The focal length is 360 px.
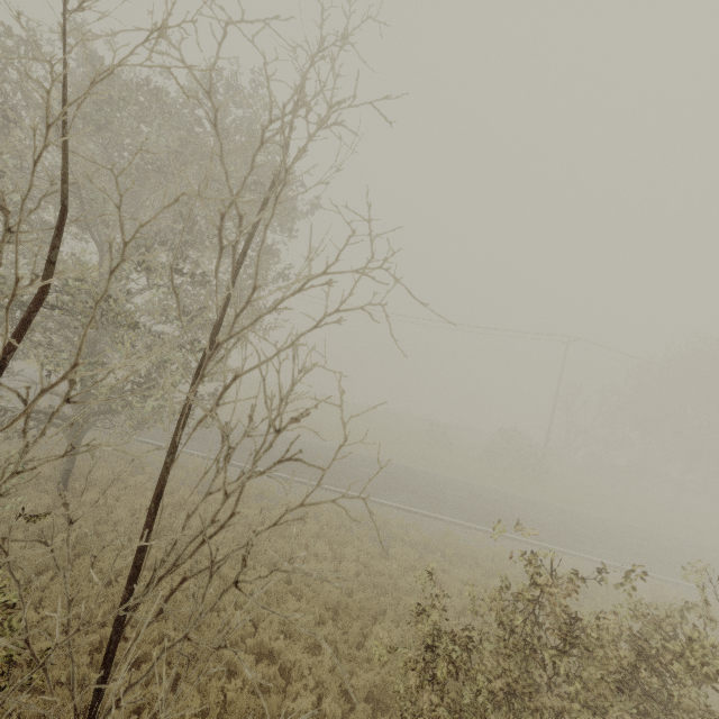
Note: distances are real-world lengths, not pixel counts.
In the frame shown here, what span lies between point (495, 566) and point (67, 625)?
43.8ft

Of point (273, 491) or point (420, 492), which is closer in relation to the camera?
point (273, 491)

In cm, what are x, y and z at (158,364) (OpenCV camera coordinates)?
(-611, 15, 1095)

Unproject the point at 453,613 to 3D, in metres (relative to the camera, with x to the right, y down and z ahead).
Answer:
(2.73, 7.41, 10.47)

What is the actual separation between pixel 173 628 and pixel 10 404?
1775cm

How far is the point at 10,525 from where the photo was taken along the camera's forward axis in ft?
10.9

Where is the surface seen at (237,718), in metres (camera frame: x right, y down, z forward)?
(-2.18, 6.43, 6.44)

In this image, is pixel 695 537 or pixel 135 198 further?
pixel 695 537

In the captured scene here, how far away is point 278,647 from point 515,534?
1316cm

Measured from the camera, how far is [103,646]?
7449 millimetres

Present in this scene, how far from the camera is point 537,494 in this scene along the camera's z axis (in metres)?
25.5

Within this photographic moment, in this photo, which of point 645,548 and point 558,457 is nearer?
point 645,548

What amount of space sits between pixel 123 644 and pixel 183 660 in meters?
1.25

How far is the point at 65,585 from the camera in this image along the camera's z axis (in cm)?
388

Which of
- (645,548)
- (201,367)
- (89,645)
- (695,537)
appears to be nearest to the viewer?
(201,367)

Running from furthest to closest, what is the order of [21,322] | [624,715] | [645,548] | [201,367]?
1. [645,548]
2. [624,715]
3. [201,367]
4. [21,322]

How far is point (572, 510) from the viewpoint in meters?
23.0

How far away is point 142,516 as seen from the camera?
1164 centimetres

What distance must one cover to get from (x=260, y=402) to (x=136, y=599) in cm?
3060

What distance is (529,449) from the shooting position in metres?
28.5

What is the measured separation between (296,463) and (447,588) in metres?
10.1

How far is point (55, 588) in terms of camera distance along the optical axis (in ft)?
25.8

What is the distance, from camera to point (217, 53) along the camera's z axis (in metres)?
3.92
